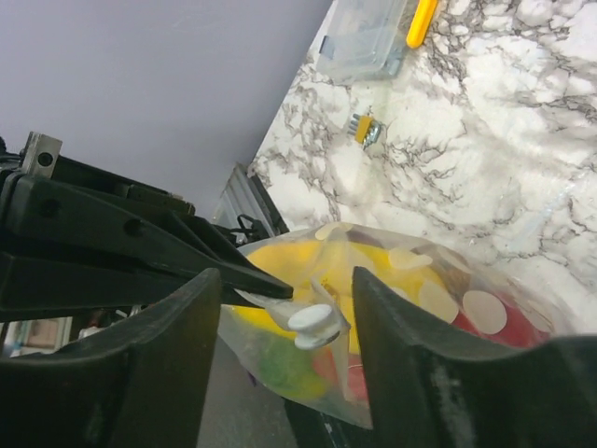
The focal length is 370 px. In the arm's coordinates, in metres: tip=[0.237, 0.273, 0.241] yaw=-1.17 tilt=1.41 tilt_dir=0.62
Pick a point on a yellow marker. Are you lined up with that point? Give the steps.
Yellow marker: pixel (422, 21)
Where the gripper would land if it went straight down: (513, 321)
Gap right in the picture ≈ -0.021 m
Gap up in the picture ≈ 0.346 m
Picture right, in the arm's axes = (cos(yaw), sin(yaw)) = (cos(-1.17), sin(-1.17)) = (0.390, -0.921)
Picture up, in the arm's axes = (-sin(yaw), cos(yaw)) = (0.921, 0.390)
Move = gap right × picture right + gap up × picture up = -0.021 × (0.390, -0.921) + 0.346 × (0.921, 0.390) = (0.310, 0.154) m
Goal = tip + move = (0.237, 0.273) + (0.310, 0.154) = (0.547, 0.427) m
Distance to move = √(0.310² + 0.154²) = 0.346 m
Lined up (within 0.02 m)? 0.346 ≥ 0.02, so no
